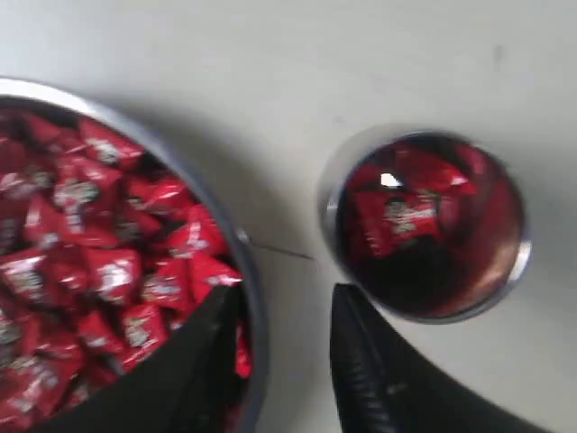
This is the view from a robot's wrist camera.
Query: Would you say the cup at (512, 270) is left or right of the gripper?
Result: right
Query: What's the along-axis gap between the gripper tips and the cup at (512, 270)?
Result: 3.0cm
